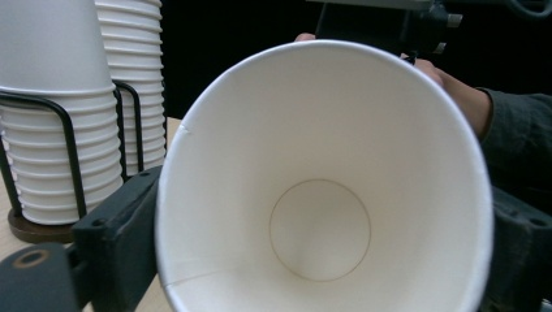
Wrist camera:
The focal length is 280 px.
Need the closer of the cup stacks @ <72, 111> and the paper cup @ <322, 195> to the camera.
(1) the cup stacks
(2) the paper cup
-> 2
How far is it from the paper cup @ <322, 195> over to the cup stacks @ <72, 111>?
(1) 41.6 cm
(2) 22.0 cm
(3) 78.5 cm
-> 2
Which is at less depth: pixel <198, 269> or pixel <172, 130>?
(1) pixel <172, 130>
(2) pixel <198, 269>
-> 2
